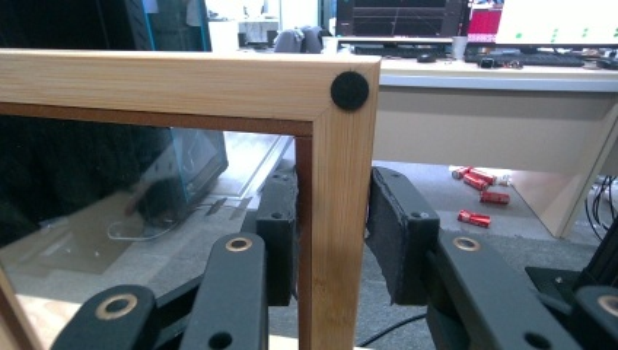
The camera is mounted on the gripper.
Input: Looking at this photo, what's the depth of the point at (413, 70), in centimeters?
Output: 124.5
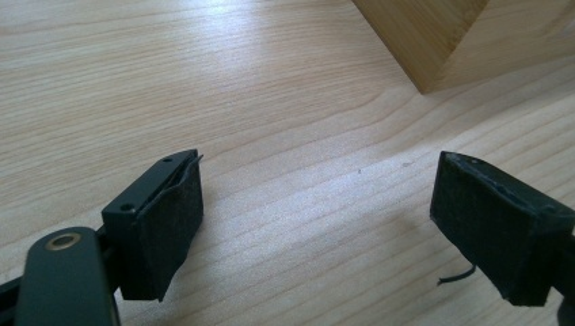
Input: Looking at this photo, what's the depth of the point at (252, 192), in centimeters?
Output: 10.9
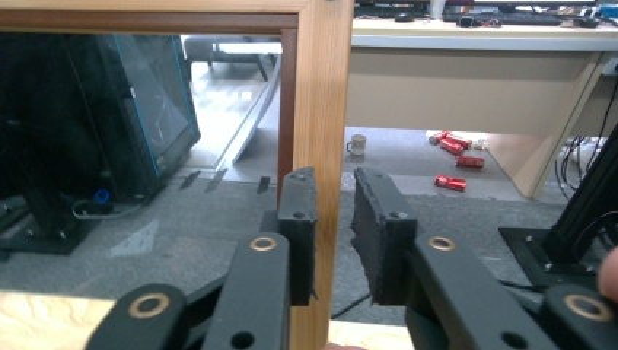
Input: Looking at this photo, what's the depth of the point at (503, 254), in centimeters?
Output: 122.2
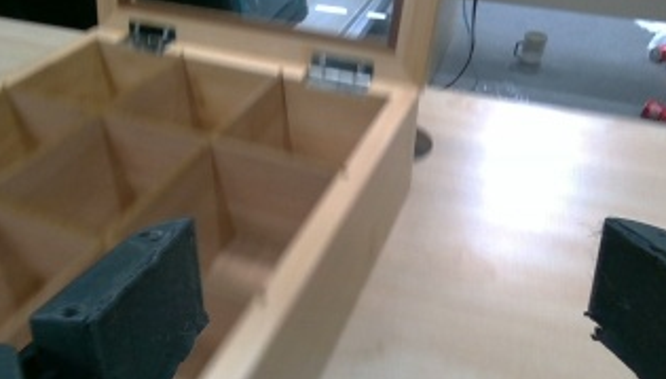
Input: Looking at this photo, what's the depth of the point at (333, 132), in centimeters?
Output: 27.8
